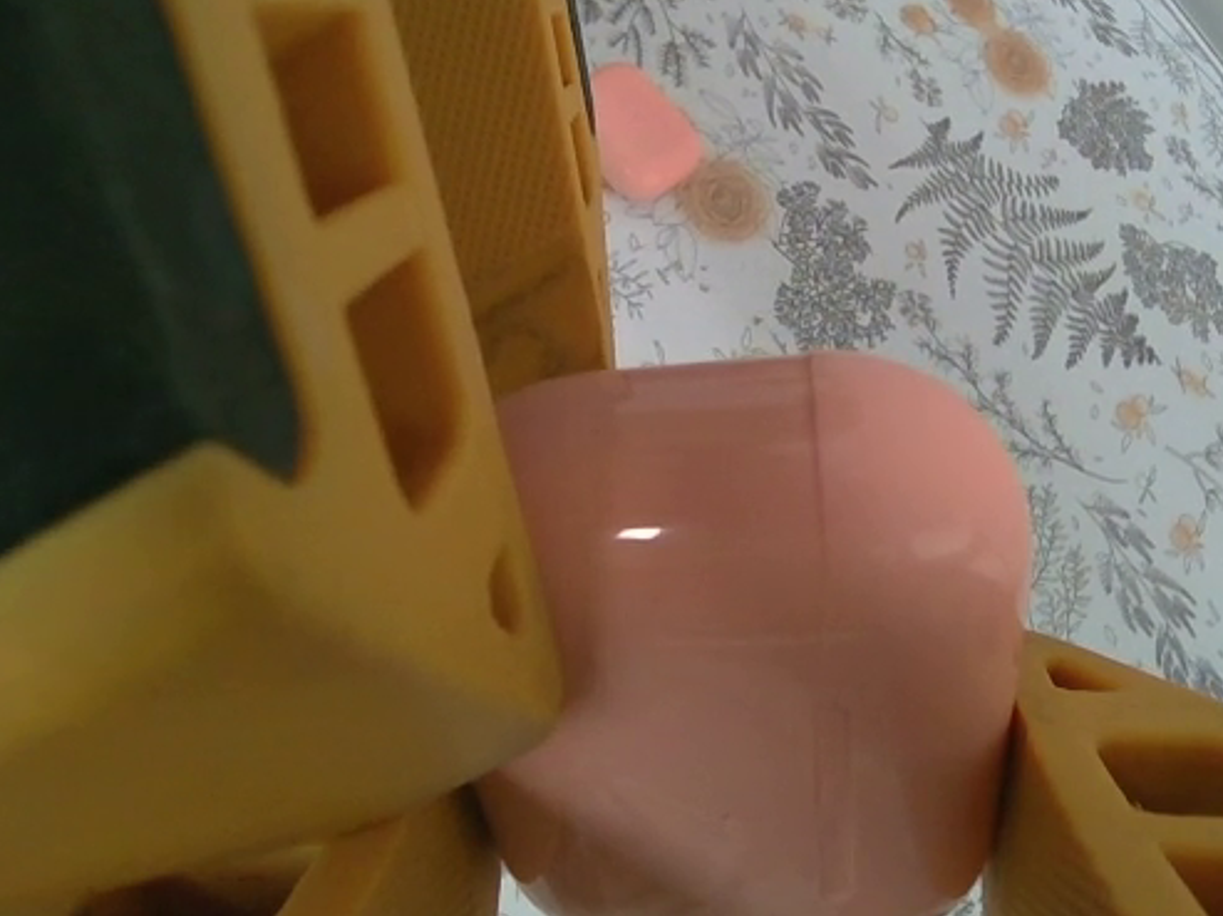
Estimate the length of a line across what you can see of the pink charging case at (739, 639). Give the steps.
Real size ≈ 3.1 cm
Edges: (559, 639), (1020, 639)
Size in pixels = 1020 - 559 = 461 px
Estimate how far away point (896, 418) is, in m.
0.06
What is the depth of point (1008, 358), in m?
0.44
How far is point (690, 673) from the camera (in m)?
0.06
